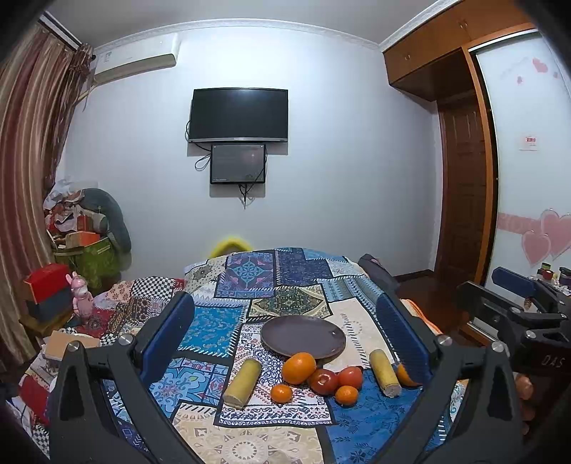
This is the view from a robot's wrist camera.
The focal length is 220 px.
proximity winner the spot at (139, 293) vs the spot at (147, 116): the spot at (139, 293)
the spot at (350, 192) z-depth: 178 cm
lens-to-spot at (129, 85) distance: 121 cm
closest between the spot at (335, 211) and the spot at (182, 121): the spot at (182, 121)
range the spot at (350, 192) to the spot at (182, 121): 148 cm
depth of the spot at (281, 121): 149 cm
